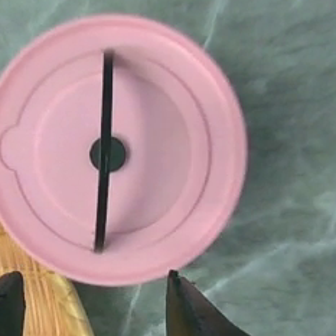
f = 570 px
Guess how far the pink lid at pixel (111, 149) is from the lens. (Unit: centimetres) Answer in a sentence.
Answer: In camera coordinates, the pink lid at pixel (111, 149) has a depth of 25 cm.
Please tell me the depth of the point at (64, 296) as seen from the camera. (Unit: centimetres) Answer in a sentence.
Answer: Seen from the camera, the point at (64, 296) lies at a depth of 30 cm.
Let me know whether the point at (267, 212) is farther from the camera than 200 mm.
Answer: yep
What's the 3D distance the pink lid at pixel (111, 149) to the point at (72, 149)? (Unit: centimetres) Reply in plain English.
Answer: Straight-line distance, the pink lid at pixel (111, 149) to the point at (72, 149): 2 cm.
